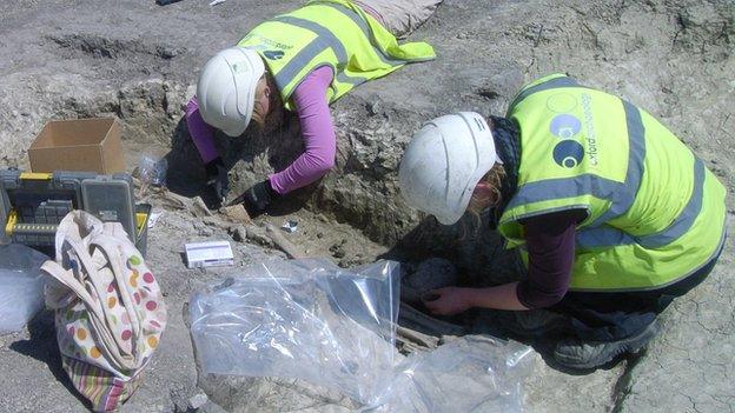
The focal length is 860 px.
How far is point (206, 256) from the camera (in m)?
3.578
